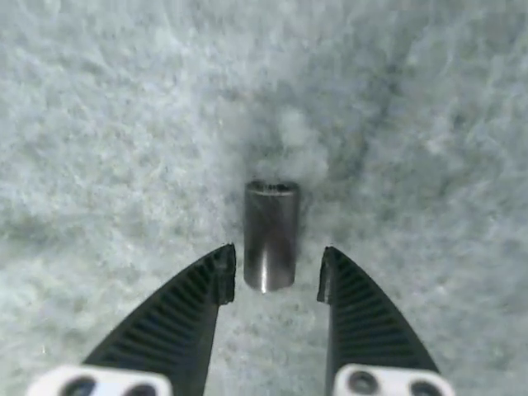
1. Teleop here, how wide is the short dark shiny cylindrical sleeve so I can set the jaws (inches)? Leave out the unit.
0.7
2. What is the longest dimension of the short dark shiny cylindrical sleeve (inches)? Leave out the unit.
1.4
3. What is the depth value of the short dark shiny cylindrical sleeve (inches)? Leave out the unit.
4.8
